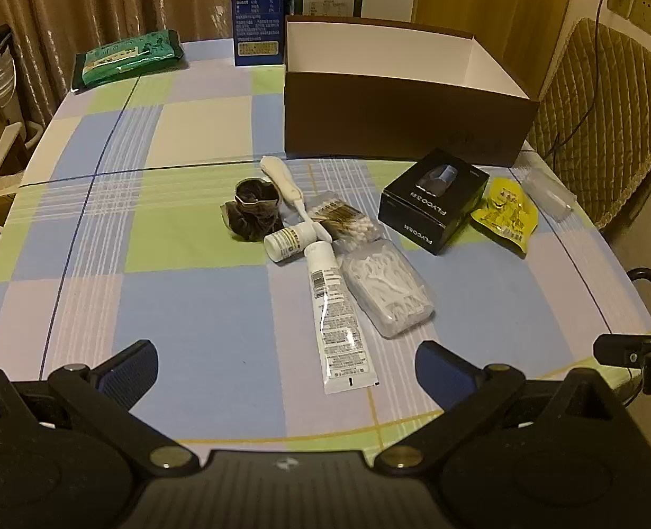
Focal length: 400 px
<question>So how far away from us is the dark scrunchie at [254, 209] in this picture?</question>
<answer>14.6 in</answer>
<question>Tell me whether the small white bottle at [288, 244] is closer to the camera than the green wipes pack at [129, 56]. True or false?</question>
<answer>True</answer>
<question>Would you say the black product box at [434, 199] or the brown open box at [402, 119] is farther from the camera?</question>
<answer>The brown open box</answer>
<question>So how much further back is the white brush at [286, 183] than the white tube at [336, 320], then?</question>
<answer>4.1 in</answer>
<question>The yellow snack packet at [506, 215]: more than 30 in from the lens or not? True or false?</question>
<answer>False</answer>
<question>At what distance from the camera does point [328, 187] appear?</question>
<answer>18.7 in</answer>
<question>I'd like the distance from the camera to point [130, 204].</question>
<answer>16.8 in</answer>
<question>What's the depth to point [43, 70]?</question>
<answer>48.3 in</answer>
